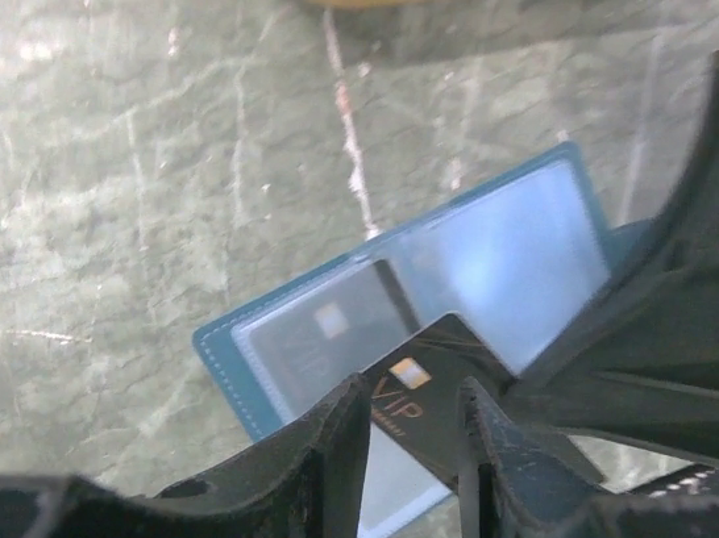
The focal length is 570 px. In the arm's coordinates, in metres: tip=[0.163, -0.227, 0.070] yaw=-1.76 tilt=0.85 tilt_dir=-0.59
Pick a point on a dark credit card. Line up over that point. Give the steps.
Dark credit card: pixel (415, 378)
Going straight down, the gripper lands at: (351, 348)
Error right in the image ≈ 0.015 m
Error up in the image ≈ -0.007 m
Image right, in the arm's axes = (cos(yaw), sin(yaw)) = (cos(-1.76), sin(-1.76)) = (-0.188, -0.982)
Image up, in the arm's axes = (-sin(yaw), cos(yaw)) = (0.982, -0.188)
Move = error right × image right + error up × image up = 0.015 × (-0.188, -0.982) + (-0.007) × (0.982, -0.188) = (-0.010, -0.013) m
Goal = tip + move = (0.163, -0.227) + (-0.010, -0.013) = (0.153, -0.240) m
Distance to move = √((-0.010)² + (-0.013)²) = 0.016 m
Lined up already (within 0.02 m)? 0.016 < 0.02, so yes
